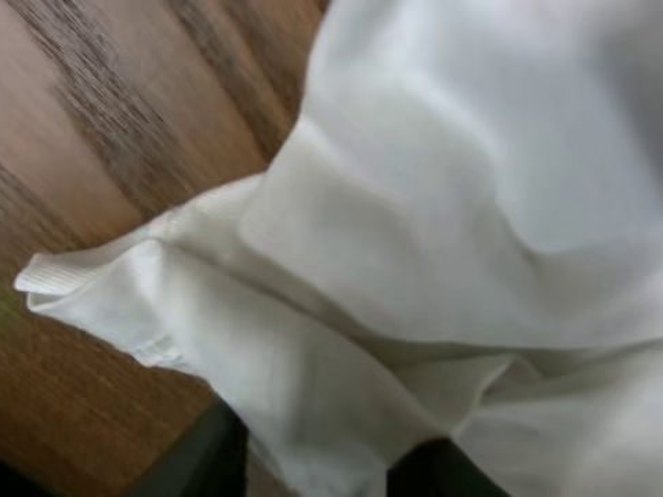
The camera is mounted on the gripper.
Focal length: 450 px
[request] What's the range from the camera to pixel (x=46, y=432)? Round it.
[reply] 12 centimetres
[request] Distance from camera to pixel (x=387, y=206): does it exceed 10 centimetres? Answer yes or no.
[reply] no
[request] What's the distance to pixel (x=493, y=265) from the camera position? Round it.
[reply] 8 centimetres
